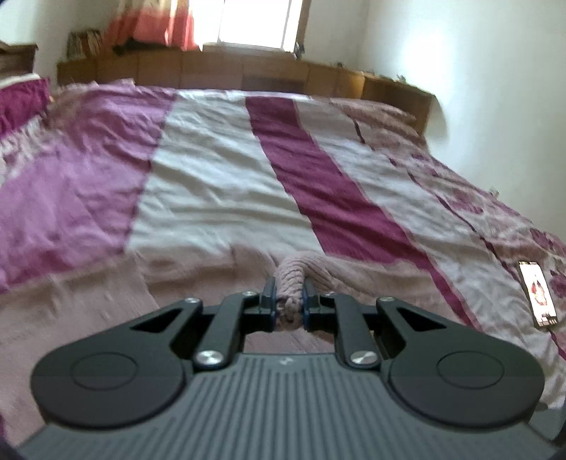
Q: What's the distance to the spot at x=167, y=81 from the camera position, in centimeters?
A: 179.0 cm
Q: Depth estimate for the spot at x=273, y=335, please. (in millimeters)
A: 256 mm
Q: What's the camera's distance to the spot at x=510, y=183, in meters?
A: 1.285 m
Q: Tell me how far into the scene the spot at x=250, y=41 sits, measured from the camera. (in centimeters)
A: 230.3 cm
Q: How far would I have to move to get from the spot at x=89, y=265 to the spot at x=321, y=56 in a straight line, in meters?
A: 2.961 m
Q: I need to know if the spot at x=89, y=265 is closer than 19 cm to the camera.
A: nope
